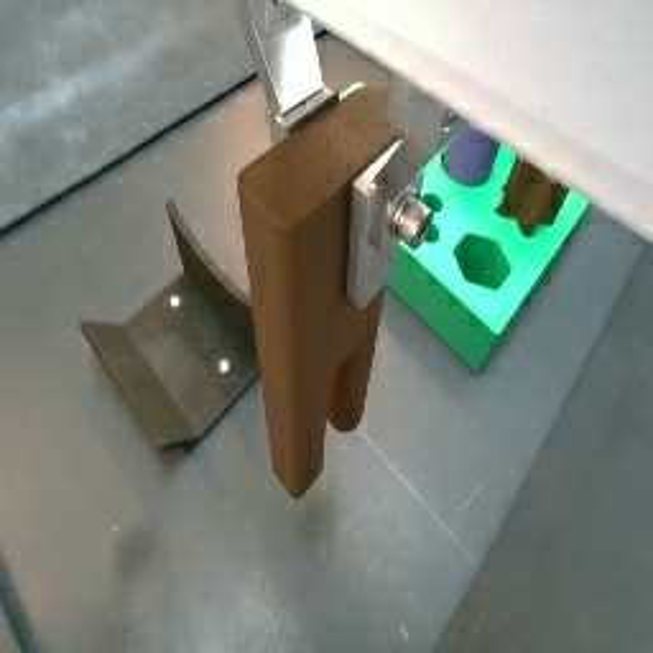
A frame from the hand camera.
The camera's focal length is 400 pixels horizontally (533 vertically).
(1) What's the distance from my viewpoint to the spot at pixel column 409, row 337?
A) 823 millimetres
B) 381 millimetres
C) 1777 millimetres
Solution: B)
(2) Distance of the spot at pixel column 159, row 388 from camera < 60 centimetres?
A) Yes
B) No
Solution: A)
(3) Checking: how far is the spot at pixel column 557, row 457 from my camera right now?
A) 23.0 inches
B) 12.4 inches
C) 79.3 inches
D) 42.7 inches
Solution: B)
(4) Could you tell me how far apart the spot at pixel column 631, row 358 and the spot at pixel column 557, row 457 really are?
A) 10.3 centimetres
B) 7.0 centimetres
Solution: A)
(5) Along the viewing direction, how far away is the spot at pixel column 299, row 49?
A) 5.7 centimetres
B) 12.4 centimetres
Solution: B)
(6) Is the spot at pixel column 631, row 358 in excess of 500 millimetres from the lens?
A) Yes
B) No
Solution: B)
